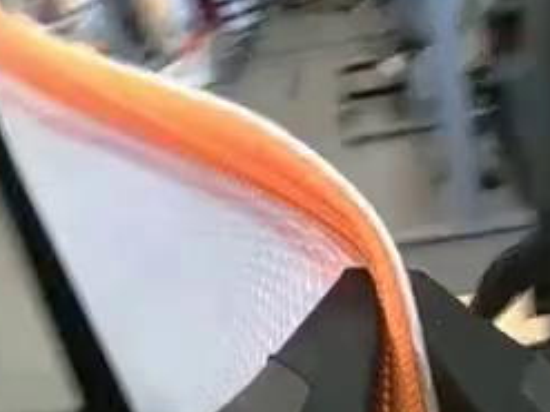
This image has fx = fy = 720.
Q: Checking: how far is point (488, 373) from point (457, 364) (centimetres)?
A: 0.4 cm.
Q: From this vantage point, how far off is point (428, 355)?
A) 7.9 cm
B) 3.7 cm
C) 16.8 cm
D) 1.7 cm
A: A
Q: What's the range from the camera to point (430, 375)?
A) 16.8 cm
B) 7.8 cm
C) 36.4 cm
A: B
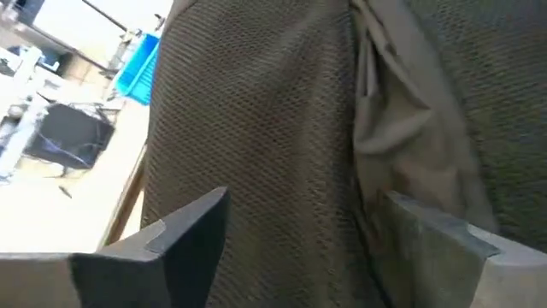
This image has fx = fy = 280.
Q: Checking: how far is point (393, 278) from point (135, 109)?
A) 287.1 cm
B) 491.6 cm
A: A
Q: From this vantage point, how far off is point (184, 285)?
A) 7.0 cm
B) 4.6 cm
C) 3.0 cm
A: A
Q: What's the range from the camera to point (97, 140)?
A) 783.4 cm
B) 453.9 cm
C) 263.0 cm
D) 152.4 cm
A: C
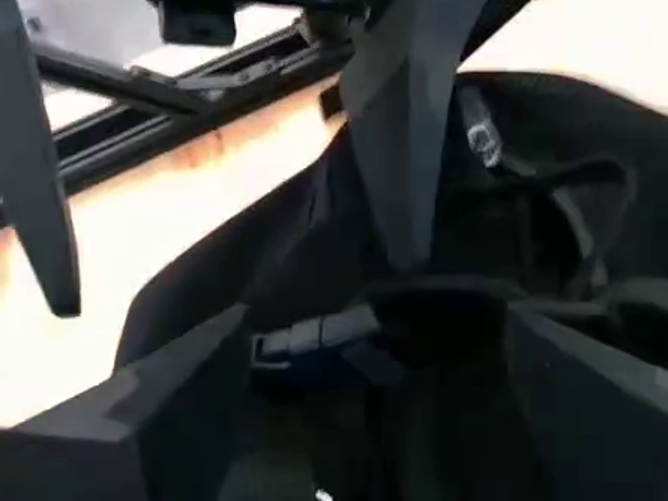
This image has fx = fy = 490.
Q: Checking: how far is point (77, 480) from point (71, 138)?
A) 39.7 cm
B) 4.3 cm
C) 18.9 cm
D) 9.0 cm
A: A
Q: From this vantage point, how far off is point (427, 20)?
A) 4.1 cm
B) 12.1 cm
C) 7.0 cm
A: B
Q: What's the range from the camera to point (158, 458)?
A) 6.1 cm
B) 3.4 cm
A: A
